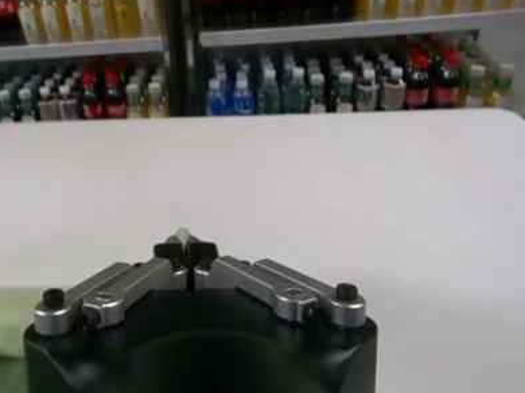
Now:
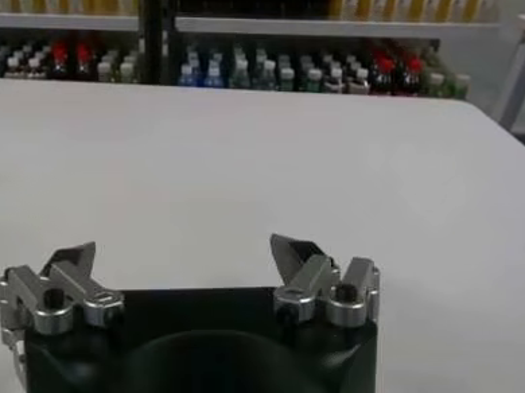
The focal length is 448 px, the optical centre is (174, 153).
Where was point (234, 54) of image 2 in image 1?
[262, 64]
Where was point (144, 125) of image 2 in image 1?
[170, 162]
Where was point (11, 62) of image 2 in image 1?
[43, 91]
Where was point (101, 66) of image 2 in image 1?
[129, 88]
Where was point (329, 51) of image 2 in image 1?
[359, 51]
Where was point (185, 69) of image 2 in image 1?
[212, 83]
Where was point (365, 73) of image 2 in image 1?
[399, 72]
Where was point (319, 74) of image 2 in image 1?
[351, 77]
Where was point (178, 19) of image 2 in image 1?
[202, 35]
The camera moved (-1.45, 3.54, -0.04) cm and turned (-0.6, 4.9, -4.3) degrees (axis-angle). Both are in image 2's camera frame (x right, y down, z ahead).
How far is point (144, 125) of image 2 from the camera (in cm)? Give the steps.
In image 1: (170, 162)
Lens distortion: small
Corrected for the turn = (170, 162) rotated by (0.6, -4.9, 4.3) degrees = (131, 156)
Parallax in y = 156 − 125 = 31 px
Pixels from centre = 156 − 153 = 3 px
Depth = (focal length × move down − pixels from centre × move ahead) ÷ parallax = (448 × 3.54 − 3 × (-0.04)) ÷ 31 = (1585.92 − (-0.12)) ÷ 31 = 1586.04 ÷ 31 = 51.2 cm
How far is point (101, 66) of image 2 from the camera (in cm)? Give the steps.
In image 1: (129, 88)
Lens distortion: small
Corrected for the turn = (129, 88) rotated by (0.6, -4.9, 4.3) degrees = (95, 78)
Parallax in y = 78 − 66 = 12 px
Pixels from centre = 78 − 153 = -75 px
Depth = (focal length × move down − pixels from centre × move ahead) ÷ parallax = (448 × 3.54 − (-75) × (-0.04)) ÷ 12 = (1585.92 − 3) ÷ 12 = 1582.92 ÷ 12 = 131.9 cm
